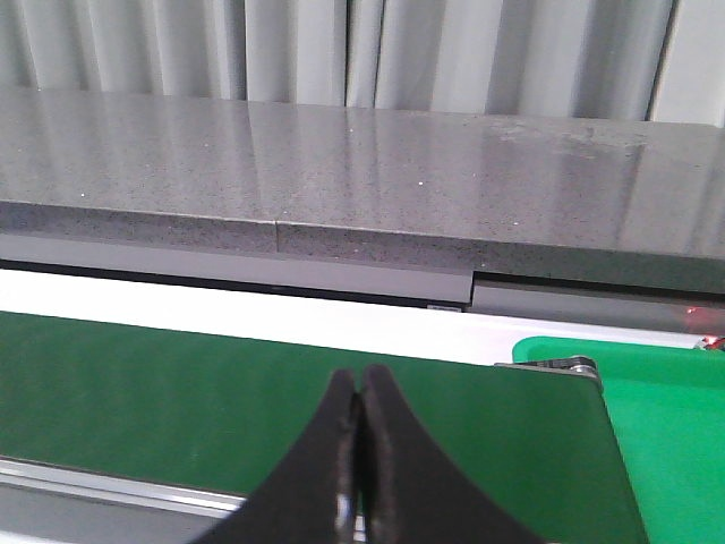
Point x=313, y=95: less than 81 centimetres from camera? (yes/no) No.
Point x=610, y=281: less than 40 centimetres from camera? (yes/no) No.
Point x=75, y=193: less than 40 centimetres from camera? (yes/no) No.
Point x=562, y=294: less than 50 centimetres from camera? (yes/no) No.
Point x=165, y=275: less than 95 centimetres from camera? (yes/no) Yes.
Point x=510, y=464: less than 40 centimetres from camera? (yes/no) Yes.
